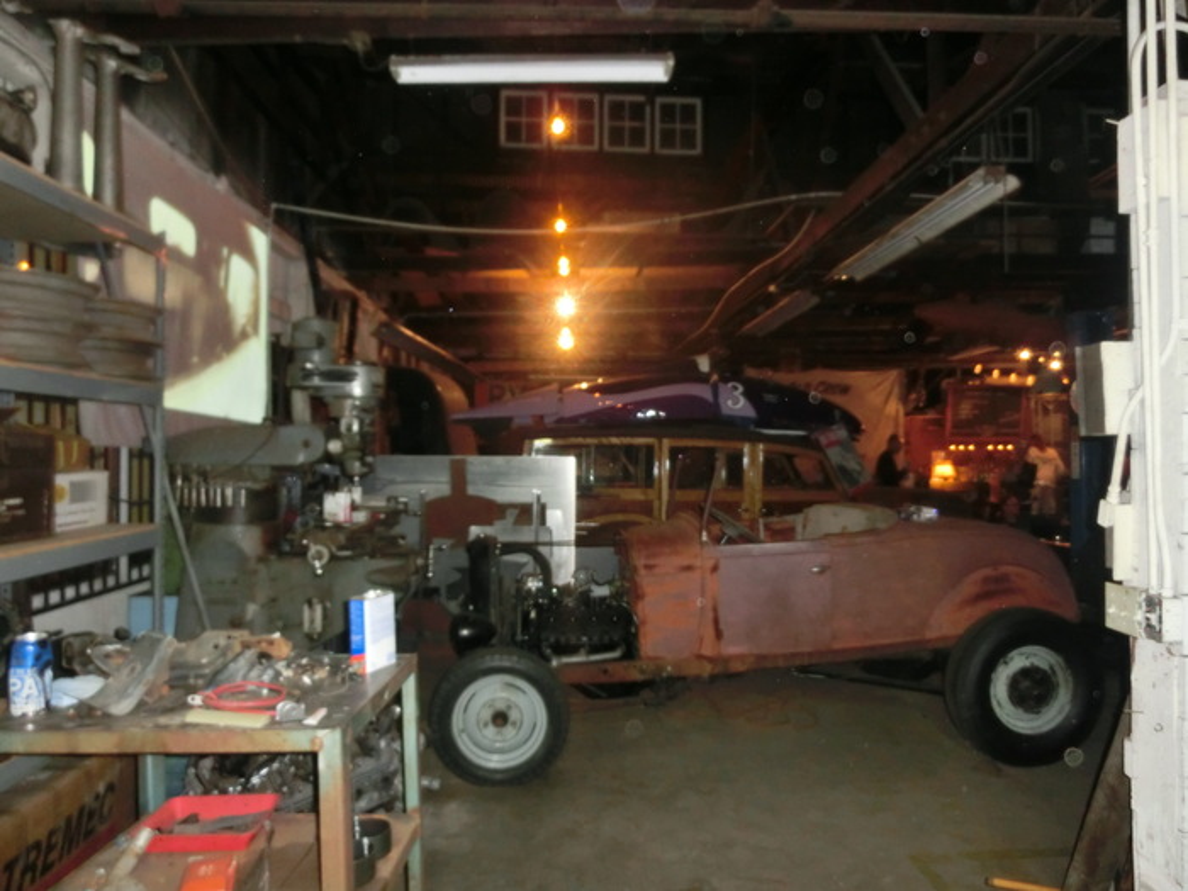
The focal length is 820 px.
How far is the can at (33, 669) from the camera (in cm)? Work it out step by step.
Opposite edges: (30, 631), (30, 717)
Real size ≈ 15.4 cm
Size in the image = 717 - 631 = 86 px
Depth = focal length · real size / size in the image = 820 · 15.4 / 86 = 146.8 cm
